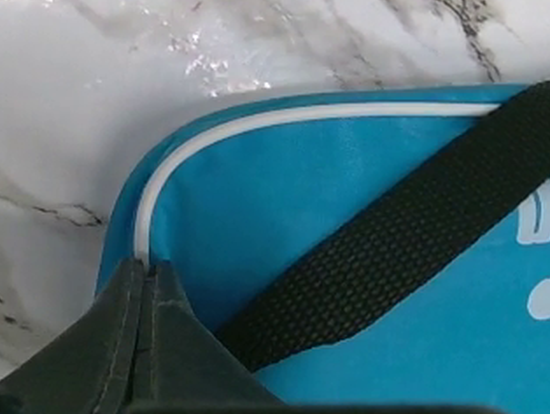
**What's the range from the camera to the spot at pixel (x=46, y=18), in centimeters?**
14 centimeters

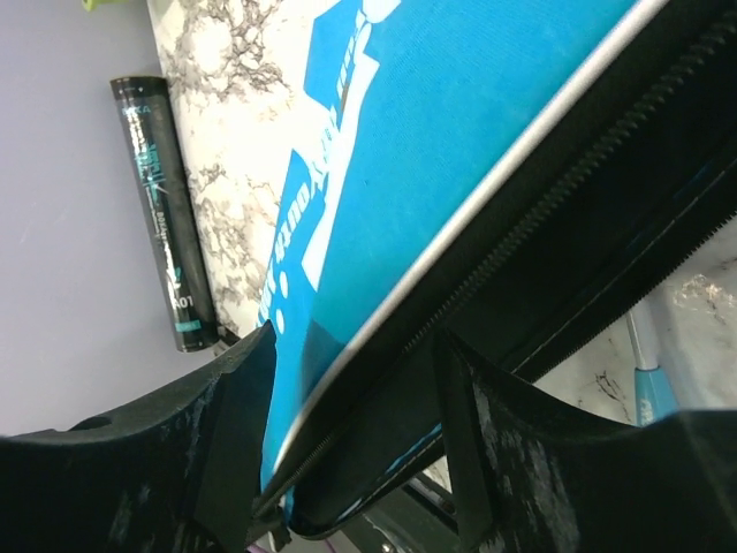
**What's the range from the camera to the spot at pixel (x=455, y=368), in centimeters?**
11 centimeters

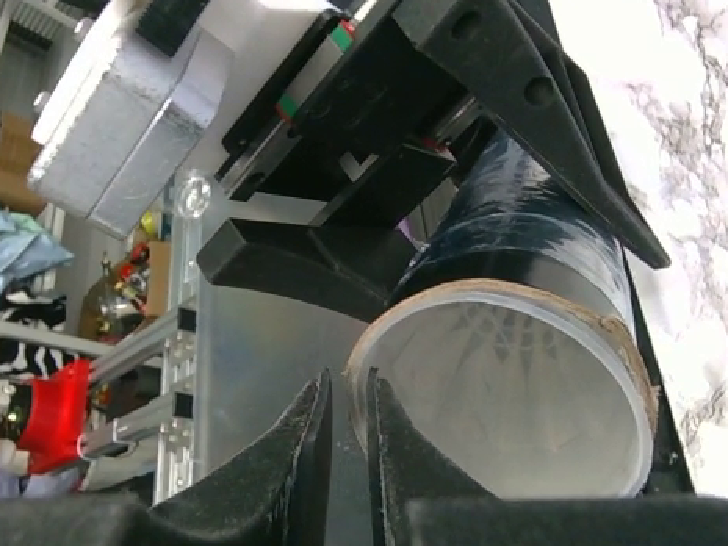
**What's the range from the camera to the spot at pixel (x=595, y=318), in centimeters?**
12 centimeters

